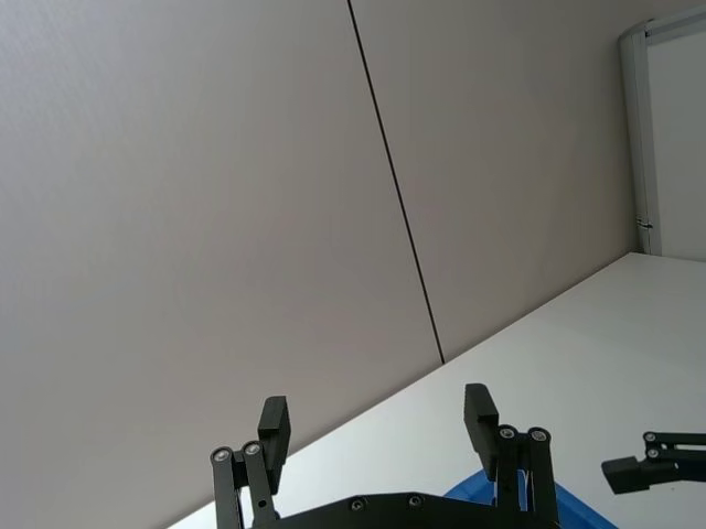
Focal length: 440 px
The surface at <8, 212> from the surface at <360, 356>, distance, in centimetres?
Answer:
~39.2 cm
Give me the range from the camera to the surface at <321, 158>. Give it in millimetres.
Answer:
~492 mm
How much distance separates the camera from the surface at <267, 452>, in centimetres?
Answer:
~15.5 cm
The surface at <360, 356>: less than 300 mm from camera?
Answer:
Nope
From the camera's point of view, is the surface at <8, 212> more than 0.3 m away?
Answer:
Yep
